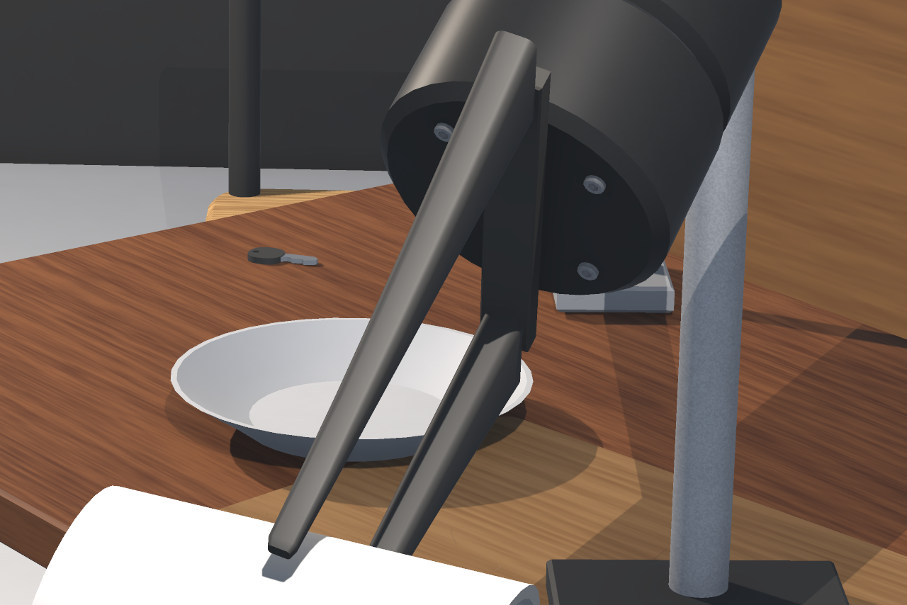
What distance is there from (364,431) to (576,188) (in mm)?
889

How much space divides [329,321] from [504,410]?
15.6 cm

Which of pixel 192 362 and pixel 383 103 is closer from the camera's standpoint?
pixel 192 362

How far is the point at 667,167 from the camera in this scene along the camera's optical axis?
0.766 m

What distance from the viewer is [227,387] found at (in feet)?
5.530

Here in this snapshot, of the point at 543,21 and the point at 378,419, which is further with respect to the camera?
the point at 378,419

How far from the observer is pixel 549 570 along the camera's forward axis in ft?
4.806

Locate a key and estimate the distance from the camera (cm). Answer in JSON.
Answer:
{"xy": [278, 256], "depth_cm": 192.3}

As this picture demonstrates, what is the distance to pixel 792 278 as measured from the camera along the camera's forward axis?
210.2 cm

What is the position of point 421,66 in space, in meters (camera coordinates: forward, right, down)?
(0.778, -0.007, -0.054)

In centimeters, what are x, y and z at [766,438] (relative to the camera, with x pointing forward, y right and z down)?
(167.1, 15.4, 6.7)

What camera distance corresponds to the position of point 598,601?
1.431m

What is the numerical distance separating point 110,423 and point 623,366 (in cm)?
27.7

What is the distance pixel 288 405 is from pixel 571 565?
26.1 centimetres

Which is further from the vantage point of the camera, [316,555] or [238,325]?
[238,325]

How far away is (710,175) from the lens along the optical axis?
4.523 feet

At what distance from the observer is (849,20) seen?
202.2 centimetres

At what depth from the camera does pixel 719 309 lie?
1.396 meters
